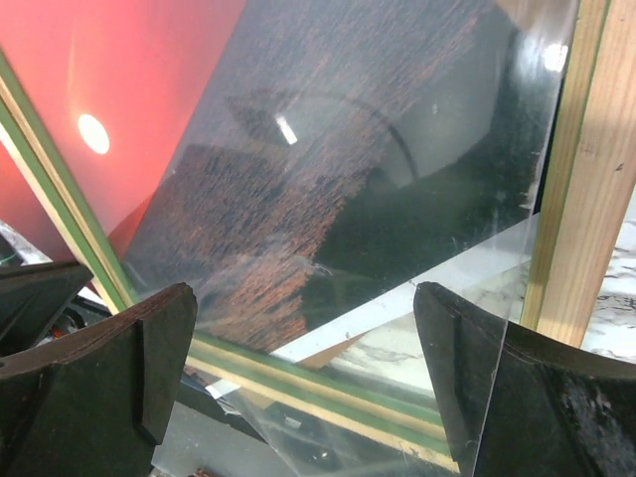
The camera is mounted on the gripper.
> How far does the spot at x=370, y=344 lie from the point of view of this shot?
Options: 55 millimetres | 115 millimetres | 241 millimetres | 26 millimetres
241 millimetres
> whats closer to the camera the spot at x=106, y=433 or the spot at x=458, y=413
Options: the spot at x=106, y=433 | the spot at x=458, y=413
the spot at x=106, y=433
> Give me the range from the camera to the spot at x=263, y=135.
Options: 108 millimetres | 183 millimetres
183 millimetres
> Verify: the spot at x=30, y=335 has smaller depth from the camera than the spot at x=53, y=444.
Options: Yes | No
No
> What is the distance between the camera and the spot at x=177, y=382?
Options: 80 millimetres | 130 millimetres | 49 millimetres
130 millimetres
